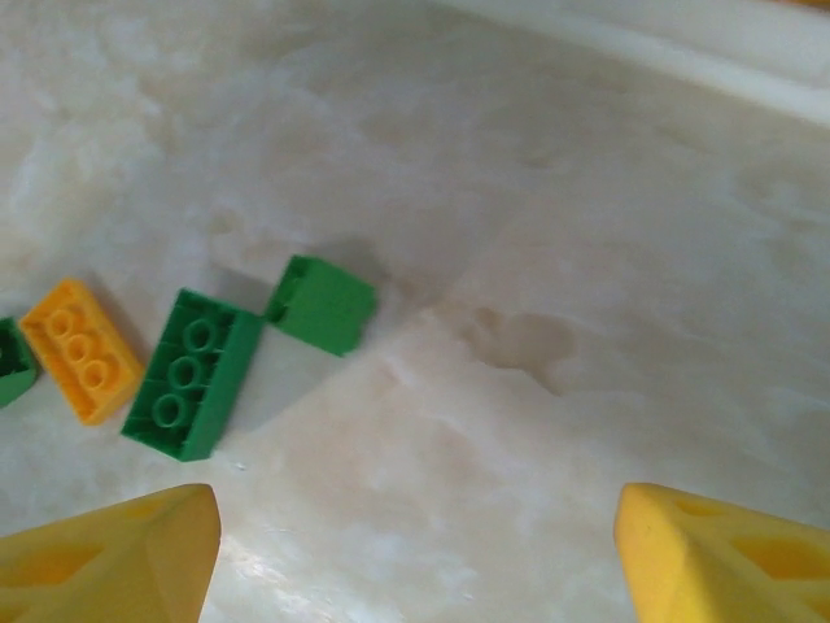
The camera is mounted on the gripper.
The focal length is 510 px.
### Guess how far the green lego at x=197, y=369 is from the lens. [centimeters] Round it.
Somewhere near 20 centimeters.

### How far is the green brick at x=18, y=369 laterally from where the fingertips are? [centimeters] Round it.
That's 18 centimeters left.

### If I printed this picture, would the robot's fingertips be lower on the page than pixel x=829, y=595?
No.

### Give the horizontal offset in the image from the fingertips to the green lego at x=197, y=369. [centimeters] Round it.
Probably 9 centimeters left.

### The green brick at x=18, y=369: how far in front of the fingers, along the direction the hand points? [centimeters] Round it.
Looks like 13 centimeters.

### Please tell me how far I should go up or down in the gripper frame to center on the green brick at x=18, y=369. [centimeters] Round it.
Move the gripper 5 centimeters down.

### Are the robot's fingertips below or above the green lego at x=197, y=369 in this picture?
In the picture, the robot's fingertips are below the green lego at x=197, y=369.

